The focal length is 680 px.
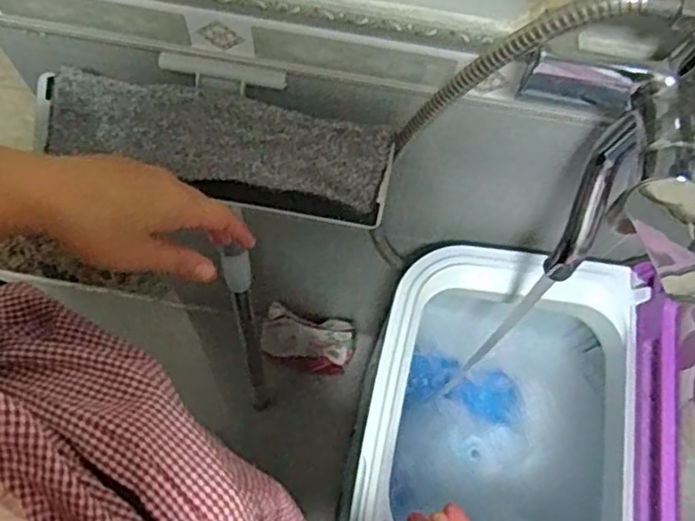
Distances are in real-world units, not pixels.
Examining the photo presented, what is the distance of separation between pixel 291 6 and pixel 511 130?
0.701 ft

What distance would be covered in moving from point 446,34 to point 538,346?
64.5 centimetres

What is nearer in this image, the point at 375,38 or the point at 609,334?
the point at 375,38

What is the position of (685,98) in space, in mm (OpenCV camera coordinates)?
(198, -95, 399)

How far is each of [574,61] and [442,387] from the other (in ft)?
2.287

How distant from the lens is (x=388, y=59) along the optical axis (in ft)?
1.646

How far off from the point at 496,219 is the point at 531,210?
44mm

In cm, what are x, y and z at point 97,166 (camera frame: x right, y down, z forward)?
(-14.6, -5.5, 39.4)

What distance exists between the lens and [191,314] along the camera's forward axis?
137.7cm

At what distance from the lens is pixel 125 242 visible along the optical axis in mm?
401

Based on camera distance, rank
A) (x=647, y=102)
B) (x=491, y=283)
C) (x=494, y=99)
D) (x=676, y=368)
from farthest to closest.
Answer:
(x=491, y=283), (x=676, y=368), (x=494, y=99), (x=647, y=102)

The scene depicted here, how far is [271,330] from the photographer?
1.209 metres

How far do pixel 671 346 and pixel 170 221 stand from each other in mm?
501

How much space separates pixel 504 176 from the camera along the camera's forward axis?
25.40 inches

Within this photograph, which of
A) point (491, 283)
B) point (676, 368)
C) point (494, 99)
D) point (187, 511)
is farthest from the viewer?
point (491, 283)

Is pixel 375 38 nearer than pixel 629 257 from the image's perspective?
Yes

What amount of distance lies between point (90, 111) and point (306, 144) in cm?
17.2

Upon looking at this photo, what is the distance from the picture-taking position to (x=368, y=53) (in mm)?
496

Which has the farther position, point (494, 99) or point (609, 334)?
point (609, 334)

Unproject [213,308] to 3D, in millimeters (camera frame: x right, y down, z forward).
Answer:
(-271, 97, 1374)

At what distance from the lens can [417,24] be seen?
453 millimetres

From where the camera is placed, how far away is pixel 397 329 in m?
0.730

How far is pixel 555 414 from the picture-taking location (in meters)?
1.019
